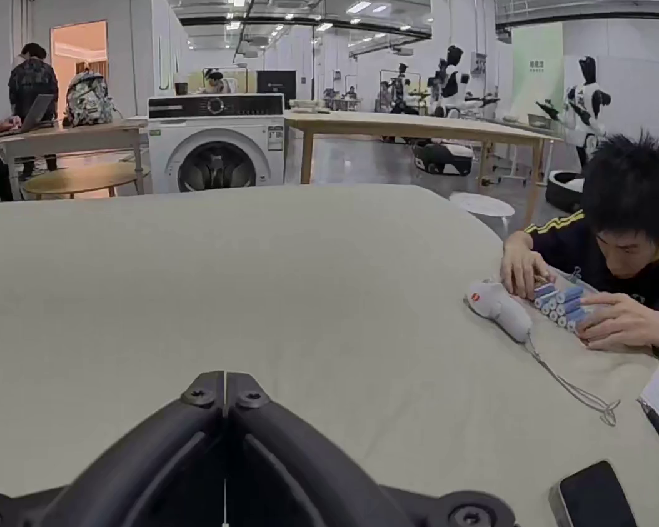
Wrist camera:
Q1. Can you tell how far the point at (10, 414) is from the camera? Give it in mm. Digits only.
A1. 237

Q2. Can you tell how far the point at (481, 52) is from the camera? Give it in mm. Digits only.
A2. 5594

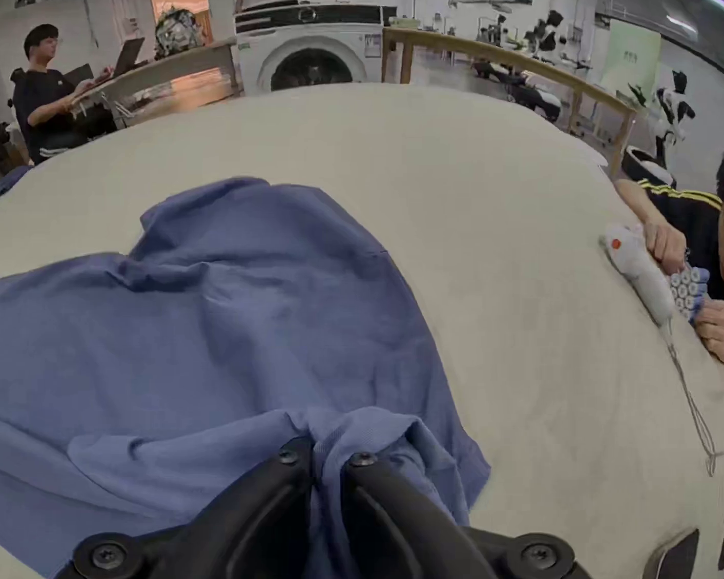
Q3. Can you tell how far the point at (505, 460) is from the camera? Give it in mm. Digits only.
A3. 138

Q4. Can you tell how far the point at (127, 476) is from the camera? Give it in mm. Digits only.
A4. 92

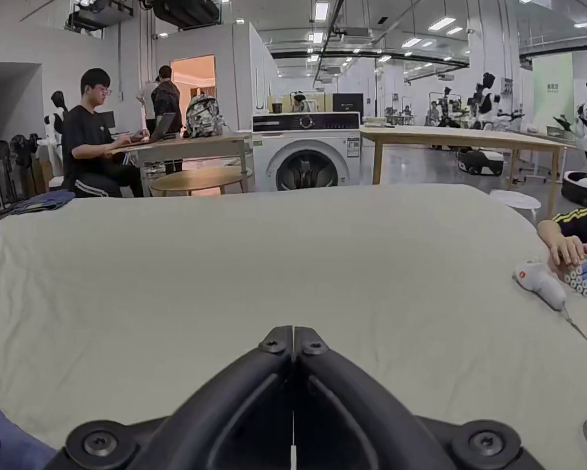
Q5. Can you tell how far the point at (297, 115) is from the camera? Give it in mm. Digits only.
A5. 1379

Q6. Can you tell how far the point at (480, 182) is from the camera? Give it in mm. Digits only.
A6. 3364

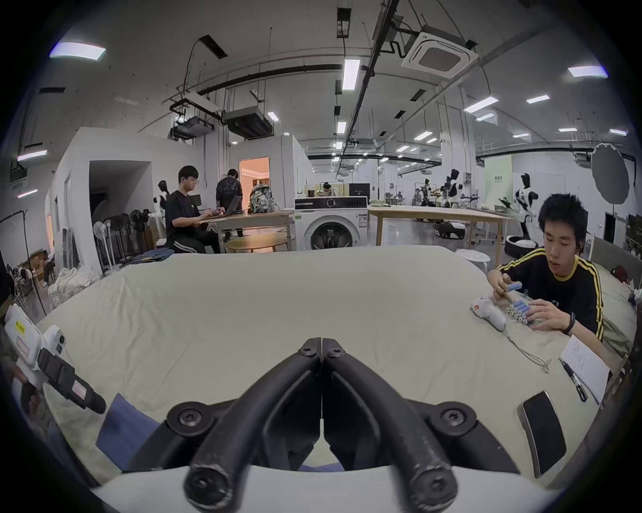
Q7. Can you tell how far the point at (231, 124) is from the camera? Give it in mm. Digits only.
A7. 4276

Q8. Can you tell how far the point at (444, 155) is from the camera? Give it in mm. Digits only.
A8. 5105

